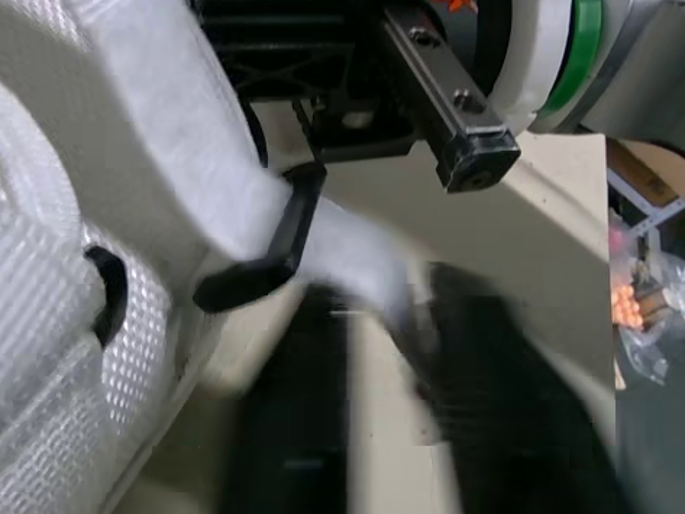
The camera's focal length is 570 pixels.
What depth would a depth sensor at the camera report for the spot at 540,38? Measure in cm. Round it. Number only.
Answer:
12
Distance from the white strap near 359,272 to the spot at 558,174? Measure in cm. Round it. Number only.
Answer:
23
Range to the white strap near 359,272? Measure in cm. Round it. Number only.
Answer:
8
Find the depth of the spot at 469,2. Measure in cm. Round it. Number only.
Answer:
12
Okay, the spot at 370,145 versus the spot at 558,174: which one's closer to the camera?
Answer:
spot at 370,145
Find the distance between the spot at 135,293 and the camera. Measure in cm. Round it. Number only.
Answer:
7
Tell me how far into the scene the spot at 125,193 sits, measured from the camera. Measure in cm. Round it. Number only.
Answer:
7
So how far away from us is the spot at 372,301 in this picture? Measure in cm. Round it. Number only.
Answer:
8
